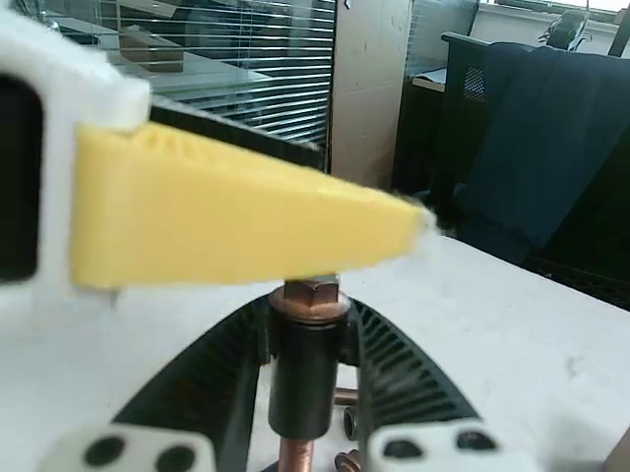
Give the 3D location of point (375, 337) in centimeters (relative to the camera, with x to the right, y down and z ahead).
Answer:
(1.3, 2.5, 10.9)

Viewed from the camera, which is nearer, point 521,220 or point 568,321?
point 568,321

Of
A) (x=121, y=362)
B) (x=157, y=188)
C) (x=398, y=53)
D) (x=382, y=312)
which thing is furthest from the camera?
(x=398, y=53)

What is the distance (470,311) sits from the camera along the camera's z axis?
379 millimetres

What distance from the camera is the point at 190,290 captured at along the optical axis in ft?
1.137

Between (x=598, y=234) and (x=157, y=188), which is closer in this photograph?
(x=157, y=188)

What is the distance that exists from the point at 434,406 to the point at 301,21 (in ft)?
3.397

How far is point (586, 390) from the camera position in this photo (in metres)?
0.317

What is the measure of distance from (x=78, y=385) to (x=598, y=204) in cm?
56.3

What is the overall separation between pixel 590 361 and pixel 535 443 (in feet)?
0.371

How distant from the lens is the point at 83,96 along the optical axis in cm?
6.3

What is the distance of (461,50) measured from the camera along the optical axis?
553 mm

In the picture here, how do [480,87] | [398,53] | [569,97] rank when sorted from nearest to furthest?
[569,97], [480,87], [398,53]

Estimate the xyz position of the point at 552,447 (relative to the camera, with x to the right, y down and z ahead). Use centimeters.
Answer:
(13.9, 12.8, 27.0)

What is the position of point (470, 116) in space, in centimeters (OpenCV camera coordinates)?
(17.9, -14.7, 54.6)

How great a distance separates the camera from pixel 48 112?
0.203 feet

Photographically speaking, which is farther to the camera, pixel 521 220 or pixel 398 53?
pixel 398 53

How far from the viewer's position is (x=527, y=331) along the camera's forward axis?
0.367 m

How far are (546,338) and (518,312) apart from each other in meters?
0.033

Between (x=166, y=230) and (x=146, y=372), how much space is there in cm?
23.3

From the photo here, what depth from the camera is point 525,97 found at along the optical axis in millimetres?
469

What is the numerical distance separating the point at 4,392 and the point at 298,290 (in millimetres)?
226

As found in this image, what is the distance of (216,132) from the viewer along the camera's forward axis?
12.0 cm
